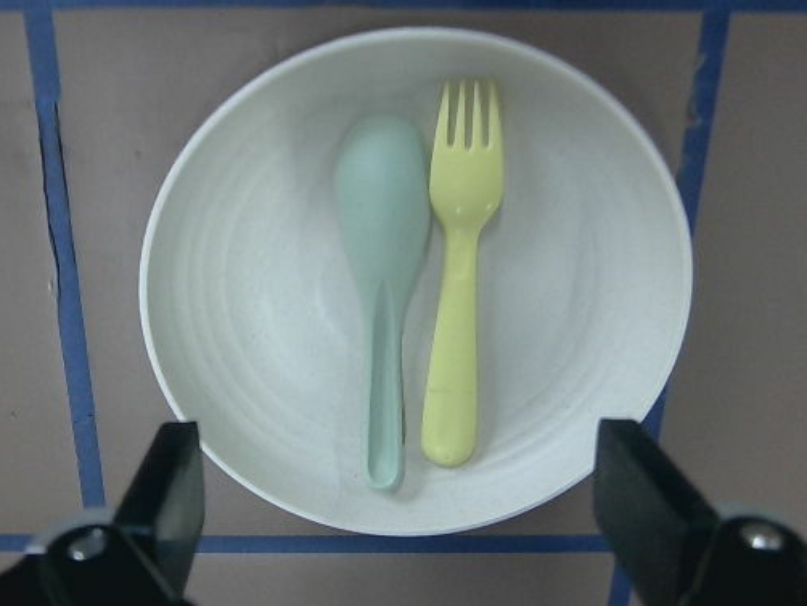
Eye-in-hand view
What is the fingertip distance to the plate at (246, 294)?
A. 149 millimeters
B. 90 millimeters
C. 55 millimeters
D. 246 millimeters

A. 149 millimeters

